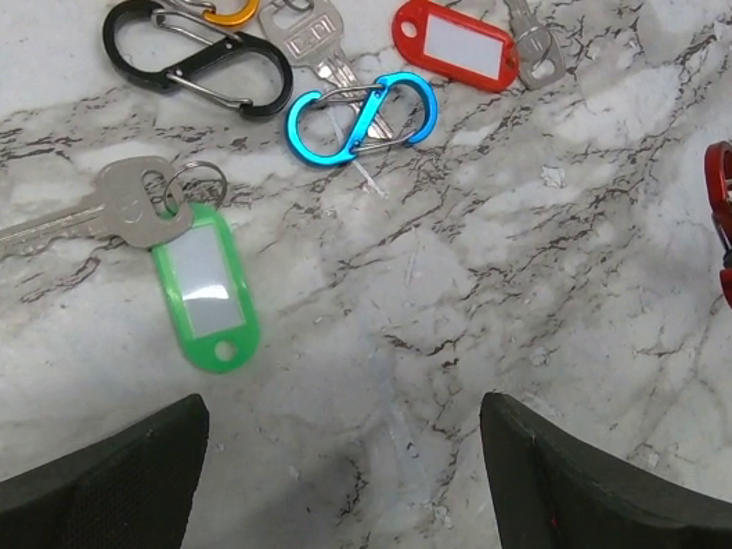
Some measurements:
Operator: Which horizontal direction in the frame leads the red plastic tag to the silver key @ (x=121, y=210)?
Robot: Left
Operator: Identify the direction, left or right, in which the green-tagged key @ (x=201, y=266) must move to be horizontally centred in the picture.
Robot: Right
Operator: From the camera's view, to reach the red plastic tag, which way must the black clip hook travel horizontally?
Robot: Right
